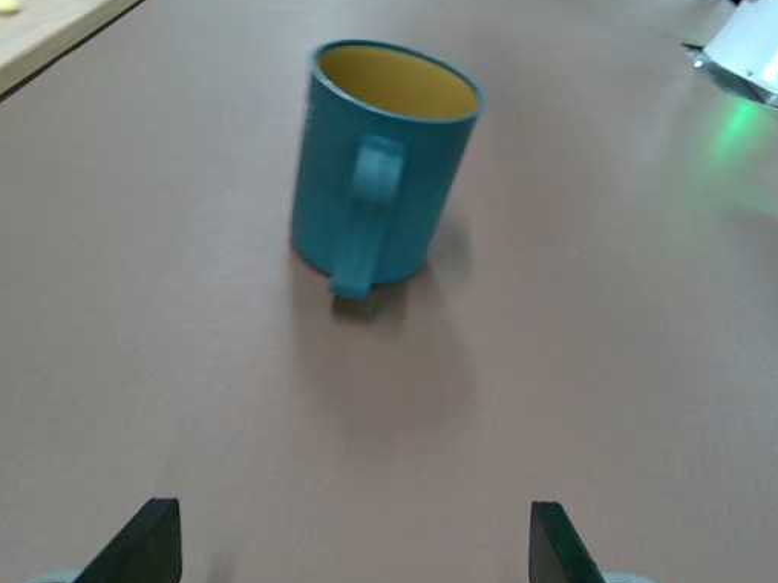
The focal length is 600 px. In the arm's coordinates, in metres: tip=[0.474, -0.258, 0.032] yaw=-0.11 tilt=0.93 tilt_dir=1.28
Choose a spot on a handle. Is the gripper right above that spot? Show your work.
Handle: pixel (379, 169)
Spot straight below the gripper: (335, 572)
Offset right in the picture ≈ -0.002 m
Offset up in the picture ≈ 0.125 m
Picture right, in the arm's axes = (cos(yaw), sin(yaw)) = (cos(-0.11), sin(-0.11)) = (0.994, -0.110)
Picture up, in the arm's axes = (-sin(yaw), cos(yaw)) = (0.110, 0.994)
Move = offset right × picture right + offset up × picture up = -0.002 × (0.994, -0.110) + 0.125 × (0.110, 0.994) = (0.012, 0.124) m
New position = tip + move = (0.474, -0.258) + (0.012, 0.124) = (0.486, -0.134) m
Length of the move = √(0.012² + 0.124²) = 0.125 m
Lined up (within 0.02 m)? 0.125 ≥ 0.02, so no
